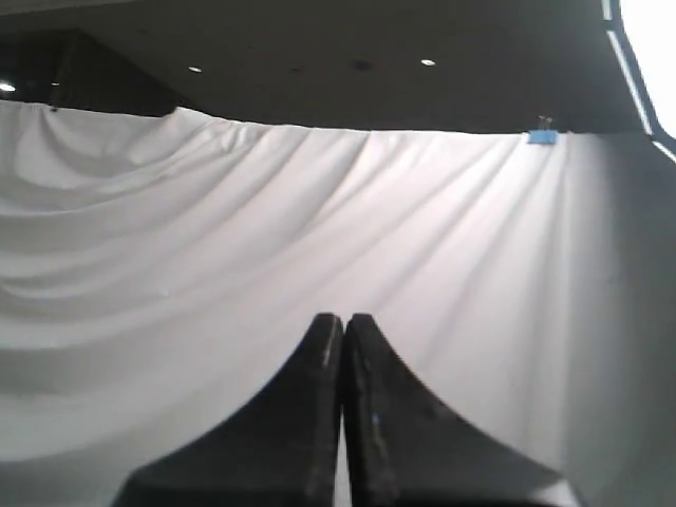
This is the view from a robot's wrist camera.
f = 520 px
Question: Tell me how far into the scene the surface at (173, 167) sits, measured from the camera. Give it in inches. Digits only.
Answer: 46.6

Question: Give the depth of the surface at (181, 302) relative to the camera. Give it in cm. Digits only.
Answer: 103.1

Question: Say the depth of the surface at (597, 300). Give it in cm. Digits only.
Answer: 89.9

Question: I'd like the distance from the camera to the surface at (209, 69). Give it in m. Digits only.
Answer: 1.220

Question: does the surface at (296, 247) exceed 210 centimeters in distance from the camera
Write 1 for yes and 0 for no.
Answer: 0

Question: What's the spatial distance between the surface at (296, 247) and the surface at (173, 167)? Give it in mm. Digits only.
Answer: 359

